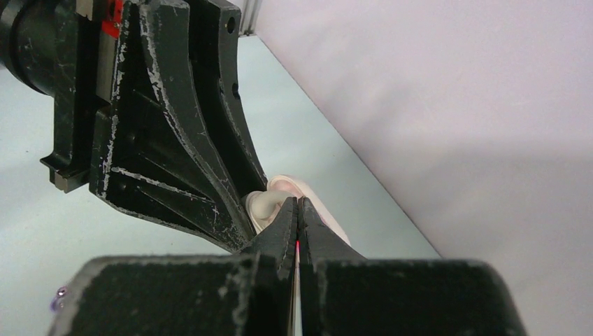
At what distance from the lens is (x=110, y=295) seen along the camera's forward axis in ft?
0.10

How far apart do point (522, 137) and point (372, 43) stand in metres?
0.30

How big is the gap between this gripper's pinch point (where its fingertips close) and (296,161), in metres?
0.46

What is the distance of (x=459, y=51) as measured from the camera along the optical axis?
0.47 m

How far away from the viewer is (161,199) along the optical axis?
0.15 meters

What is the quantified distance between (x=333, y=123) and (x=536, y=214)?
41.8 cm

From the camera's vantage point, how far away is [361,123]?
65.1 cm

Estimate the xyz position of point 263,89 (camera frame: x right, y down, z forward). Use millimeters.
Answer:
(-80, -182, 684)

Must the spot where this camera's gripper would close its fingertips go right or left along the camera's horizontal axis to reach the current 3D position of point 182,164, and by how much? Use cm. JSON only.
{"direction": "left", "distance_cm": 5.5}

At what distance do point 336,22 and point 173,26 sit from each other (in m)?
0.57

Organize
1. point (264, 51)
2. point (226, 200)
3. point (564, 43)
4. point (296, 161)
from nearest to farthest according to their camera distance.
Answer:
point (226, 200) → point (564, 43) → point (296, 161) → point (264, 51)

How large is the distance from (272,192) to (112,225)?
367mm

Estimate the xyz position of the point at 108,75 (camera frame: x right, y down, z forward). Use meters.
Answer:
(-0.077, -0.038, 0.120)

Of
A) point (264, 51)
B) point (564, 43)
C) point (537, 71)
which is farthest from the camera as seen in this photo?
point (264, 51)

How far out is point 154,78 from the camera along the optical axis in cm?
11.1

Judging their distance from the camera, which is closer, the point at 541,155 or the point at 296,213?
the point at 296,213

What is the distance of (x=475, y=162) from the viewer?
506 mm

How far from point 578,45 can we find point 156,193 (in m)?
0.50

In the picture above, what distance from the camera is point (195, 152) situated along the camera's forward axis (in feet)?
0.42

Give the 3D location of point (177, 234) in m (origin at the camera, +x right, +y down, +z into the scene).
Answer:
(-0.181, 0.097, 0.445)

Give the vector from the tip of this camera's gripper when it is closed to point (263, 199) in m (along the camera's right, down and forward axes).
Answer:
(-0.018, -0.002, 0.004)

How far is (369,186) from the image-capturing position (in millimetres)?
643

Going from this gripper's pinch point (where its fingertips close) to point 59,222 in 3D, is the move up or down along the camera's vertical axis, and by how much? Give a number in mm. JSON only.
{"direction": "down", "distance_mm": 55}

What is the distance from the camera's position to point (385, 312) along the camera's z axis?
31 mm

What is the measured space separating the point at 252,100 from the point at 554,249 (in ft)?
1.97

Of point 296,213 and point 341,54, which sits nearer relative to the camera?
point 296,213

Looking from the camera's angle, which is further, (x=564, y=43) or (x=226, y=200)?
(x=564, y=43)
